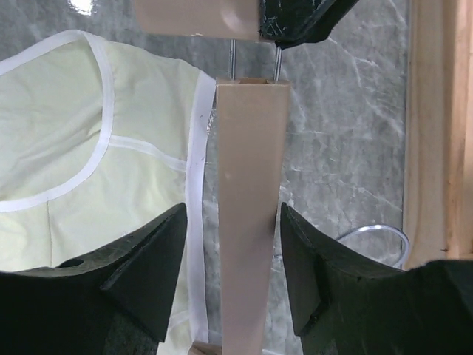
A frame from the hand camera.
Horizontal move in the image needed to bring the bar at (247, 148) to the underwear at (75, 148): left.
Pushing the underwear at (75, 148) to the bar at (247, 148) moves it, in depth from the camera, closer
